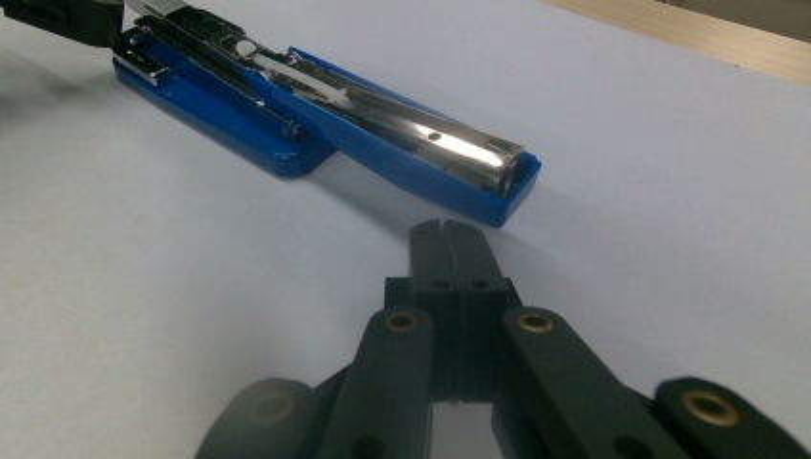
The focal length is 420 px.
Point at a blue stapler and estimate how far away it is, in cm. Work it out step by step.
Pixel: (282, 106)
Edge pixels: (294, 177), (341, 69)
Apparent size = sqrt((341 - 294)^2 + (177 - 69)^2) = 118 px
True size ≈ 4.5 cm
Distance = focal length * true size / apparent size = 420 * 4.5 / 118 = 16.0 cm
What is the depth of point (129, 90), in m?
0.20
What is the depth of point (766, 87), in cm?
20.7
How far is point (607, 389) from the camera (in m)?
0.06
